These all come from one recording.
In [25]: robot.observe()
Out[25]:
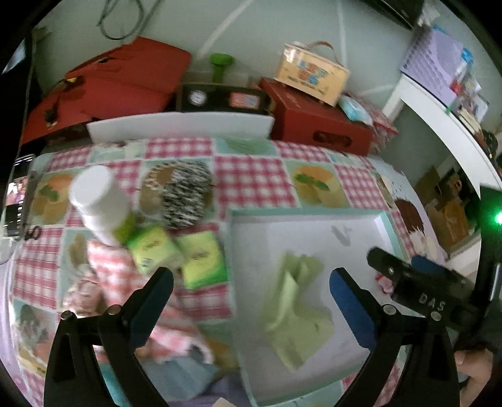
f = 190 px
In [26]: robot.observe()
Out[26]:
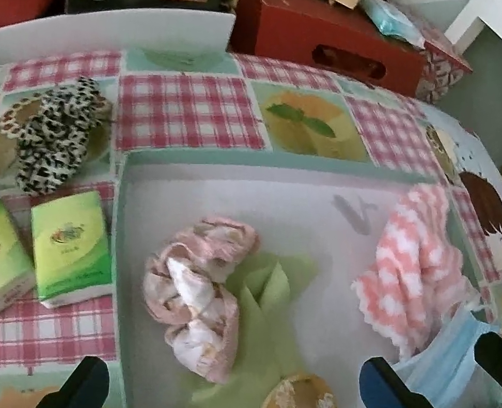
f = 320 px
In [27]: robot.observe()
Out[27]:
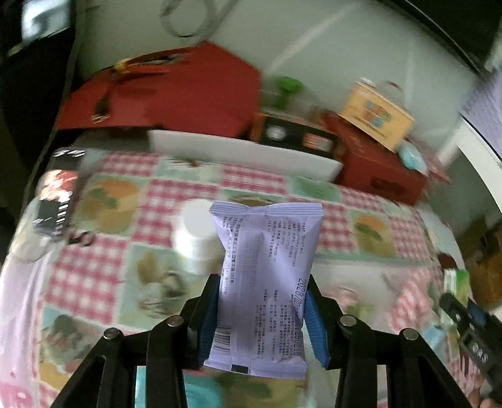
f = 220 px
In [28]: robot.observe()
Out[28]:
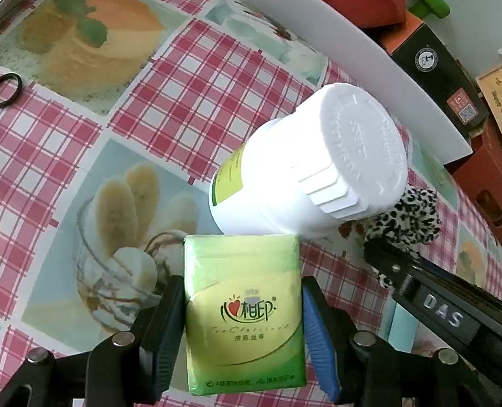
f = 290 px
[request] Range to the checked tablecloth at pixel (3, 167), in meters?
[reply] 0.118 m
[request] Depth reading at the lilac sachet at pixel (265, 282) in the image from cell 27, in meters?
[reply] 0.098 m
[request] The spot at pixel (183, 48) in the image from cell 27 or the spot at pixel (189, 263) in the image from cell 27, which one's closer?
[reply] the spot at pixel (189, 263) in the image from cell 27
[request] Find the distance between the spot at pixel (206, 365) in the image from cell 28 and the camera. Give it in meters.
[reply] 0.094 m
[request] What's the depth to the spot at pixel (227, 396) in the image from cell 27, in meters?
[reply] 0.180 m
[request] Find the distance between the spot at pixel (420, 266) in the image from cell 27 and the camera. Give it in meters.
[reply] 0.357 m
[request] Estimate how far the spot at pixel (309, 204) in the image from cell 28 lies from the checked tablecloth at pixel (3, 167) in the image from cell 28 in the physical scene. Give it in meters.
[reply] 0.159 m
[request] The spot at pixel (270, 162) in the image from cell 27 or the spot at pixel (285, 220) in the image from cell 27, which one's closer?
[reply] the spot at pixel (285, 220) in the image from cell 27
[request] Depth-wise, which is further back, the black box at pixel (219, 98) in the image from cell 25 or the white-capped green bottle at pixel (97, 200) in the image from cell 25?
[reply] the black box
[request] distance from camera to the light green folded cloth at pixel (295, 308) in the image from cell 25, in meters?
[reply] 0.188 m
